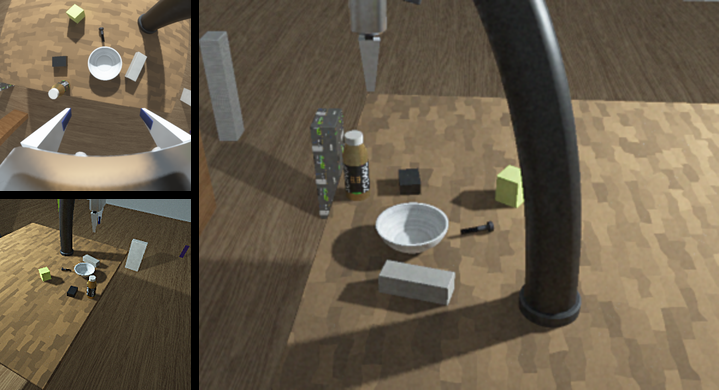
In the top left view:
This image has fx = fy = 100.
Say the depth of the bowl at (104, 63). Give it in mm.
370 mm.

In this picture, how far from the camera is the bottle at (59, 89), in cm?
30.3 cm.

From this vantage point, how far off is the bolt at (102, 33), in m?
0.326 m.

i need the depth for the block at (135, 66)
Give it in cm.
34.2 cm.

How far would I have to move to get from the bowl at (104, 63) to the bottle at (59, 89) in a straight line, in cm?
18.8 cm.

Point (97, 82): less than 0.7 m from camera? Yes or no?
Yes.

